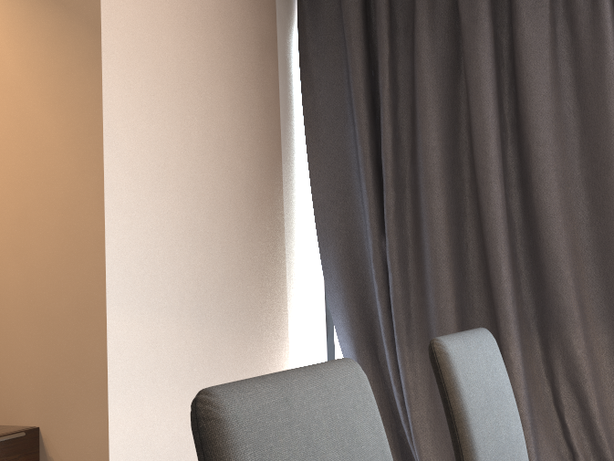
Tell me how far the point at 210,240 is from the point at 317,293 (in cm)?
110

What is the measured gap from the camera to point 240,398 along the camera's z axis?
76 cm

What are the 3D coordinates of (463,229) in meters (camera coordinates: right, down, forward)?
(0.70, 0.00, 3.60)

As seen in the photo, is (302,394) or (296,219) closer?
(302,394)

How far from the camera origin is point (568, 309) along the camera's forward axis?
3.37 meters

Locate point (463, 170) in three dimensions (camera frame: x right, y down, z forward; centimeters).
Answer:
(71, -27, 364)

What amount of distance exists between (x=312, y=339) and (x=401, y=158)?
3.16 ft

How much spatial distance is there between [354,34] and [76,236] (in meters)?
1.90

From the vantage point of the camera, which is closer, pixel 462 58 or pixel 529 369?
pixel 529 369

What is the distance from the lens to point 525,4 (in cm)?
351

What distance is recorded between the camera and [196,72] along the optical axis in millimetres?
2971

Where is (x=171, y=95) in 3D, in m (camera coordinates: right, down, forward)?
(-0.47, -0.47, 2.80)

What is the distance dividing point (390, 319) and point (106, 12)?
74.8 inches

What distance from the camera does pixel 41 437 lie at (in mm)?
2453

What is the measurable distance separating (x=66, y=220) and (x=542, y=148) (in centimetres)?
204

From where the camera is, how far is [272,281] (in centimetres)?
347

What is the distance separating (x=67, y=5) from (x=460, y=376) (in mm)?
1791

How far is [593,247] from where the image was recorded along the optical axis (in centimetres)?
343

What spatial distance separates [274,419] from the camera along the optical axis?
788mm

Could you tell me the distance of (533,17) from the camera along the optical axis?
3501 mm

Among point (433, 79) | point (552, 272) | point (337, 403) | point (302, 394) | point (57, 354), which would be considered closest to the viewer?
point (302, 394)

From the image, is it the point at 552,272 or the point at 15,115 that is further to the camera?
the point at 552,272

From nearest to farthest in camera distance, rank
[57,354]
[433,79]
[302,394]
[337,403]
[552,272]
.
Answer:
[302,394] < [337,403] < [57,354] < [552,272] < [433,79]
